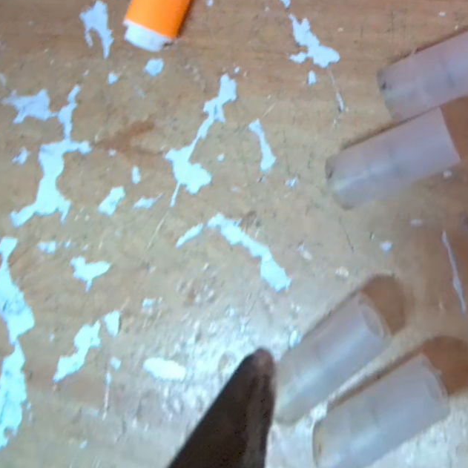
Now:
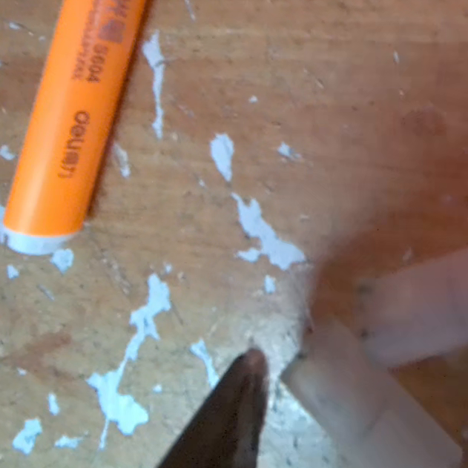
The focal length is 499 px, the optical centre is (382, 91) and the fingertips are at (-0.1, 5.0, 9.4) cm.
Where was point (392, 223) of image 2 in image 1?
[403, 32]
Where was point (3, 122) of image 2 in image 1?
out of view
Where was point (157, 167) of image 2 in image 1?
out of view
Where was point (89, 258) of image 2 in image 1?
[175, 65]
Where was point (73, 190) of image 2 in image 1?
[177, 3]
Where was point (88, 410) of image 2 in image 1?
[163, 177]
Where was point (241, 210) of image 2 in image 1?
[295, 26]
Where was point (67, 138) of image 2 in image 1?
out of view
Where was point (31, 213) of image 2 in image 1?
[147, 13]
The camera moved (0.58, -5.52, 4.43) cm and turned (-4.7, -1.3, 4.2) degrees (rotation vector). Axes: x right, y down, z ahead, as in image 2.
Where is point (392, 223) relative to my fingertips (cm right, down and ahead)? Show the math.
Match in image 1: (403, 32)
Lens distortion: small
With the camera's turn undone = (403, 32) rotated by (4.7, 1.3, -4.2) degrees = (409, -12)
Shift in y = -12 - 223 = -235 px
Pixels from centre = -12 - 91 = -103 px
Depth = (focal length × move down - pixels from centre × move ahead) / shift = (499 × (-5.52) - (-103) × 4.43) / (-235) = (-2754.48 - (-456.29)) / (-235) = -2298.19 / (-235) = 9.8 cm
Right of the camera ≈ 0.2 cm
Down from the camera ≈ 2.4 cm
From the fingertips = (right, down, depth) - fingertips = (0.2, 2.4, 9.8) - (-0.1, 5.0, 9.4) = (0.3, -2.6, 0.4) cm
Between the fingers? no
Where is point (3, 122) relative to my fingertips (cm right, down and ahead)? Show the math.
Match in image 1: out of view, so can't triangulate
Depth by eye ≈ 12.9 cm
Right of the camera = (x - centre x) × depth / focal length = (3 - 382) × 12.9 / 499 = -9.8 cm
Down from the camera = (y - centre y) × depth / focal length = (122 - 91) × 12.9 / 499 = 0.8 cm
From the fingertips = (right, down, depth) - fingertips = (-9.8, 0.8, 12.9) - (-0.1, 5.0, 9.4) = (-9.7, -4.2, 3.5) cm
Between the fingers? no
